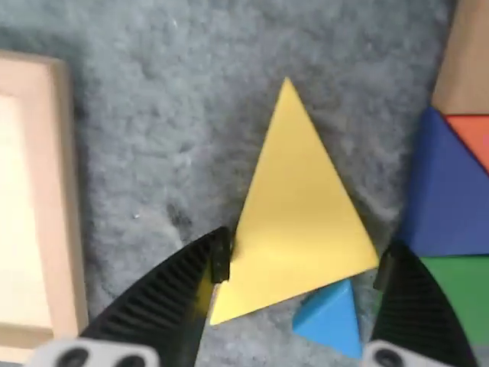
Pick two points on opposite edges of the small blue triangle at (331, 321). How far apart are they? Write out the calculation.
Real size ≈ 2.5 cm
Edge pixels: (292, 327), (357, 318)
Size in the image = √((357 − 292)² + (327 − 318)²) = 66 px
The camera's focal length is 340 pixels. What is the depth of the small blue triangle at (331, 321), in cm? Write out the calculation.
Depth = focal length × real size ÷ size in the image = 340 × 2.5 ÷ 66 = 12.9 cm
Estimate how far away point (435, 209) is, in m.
0.105
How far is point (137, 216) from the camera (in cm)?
12.0
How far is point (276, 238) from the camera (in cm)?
11.4
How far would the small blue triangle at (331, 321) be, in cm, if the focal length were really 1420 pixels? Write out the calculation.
Depth = focal length × real size ÷ size in the image = 1420 × 2.5 ÷ 66 = 53.8 cm
